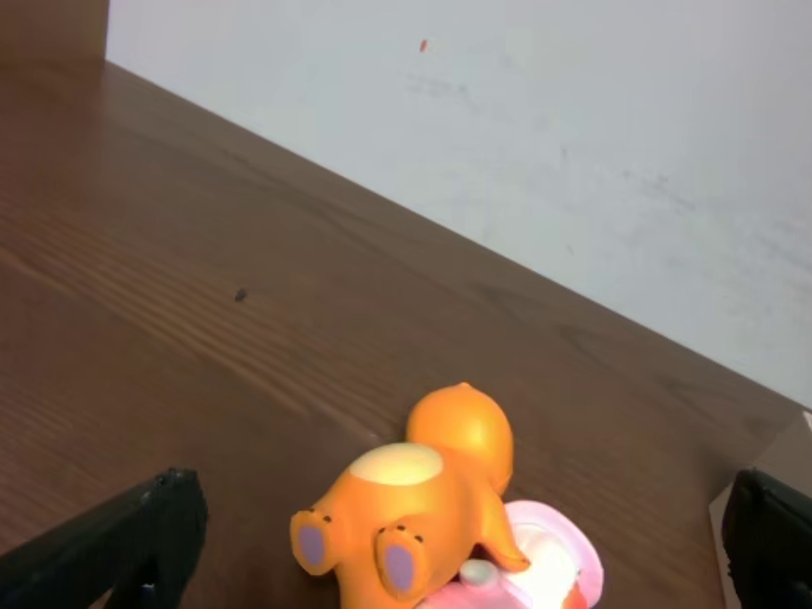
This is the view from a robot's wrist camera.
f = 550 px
Packing a shelf left to right in the order shown in the photo, does the orange toy at (405, 515) go in before or after the pink-white toy at (559, 584)?
=> Before
Rotate the picture 270 degrees clockwise. Does the pink-white toy at (559, 584) end up above or below the orange toy at (405, 515)?
=> Above
